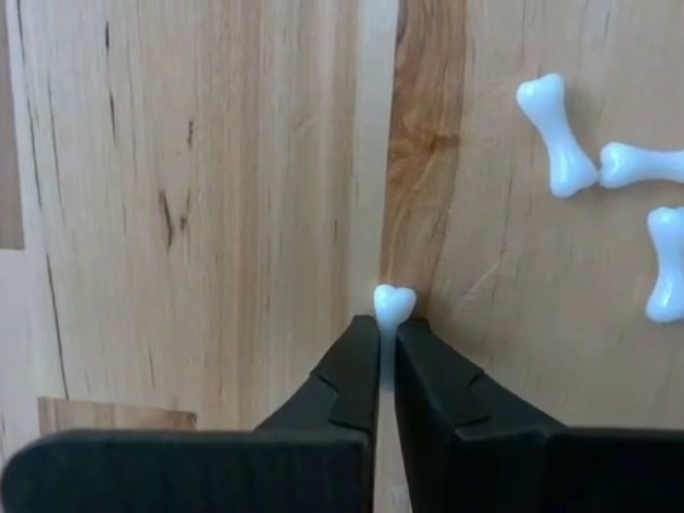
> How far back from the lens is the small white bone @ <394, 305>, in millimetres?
100 mm.
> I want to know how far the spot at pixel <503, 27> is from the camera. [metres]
0.091 m.
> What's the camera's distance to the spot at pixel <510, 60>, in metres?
0.092 m.
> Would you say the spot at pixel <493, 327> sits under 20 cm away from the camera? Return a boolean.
True
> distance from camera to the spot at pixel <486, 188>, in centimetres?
9.7 cm.
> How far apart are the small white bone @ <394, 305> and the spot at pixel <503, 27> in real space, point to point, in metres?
0.060 m.
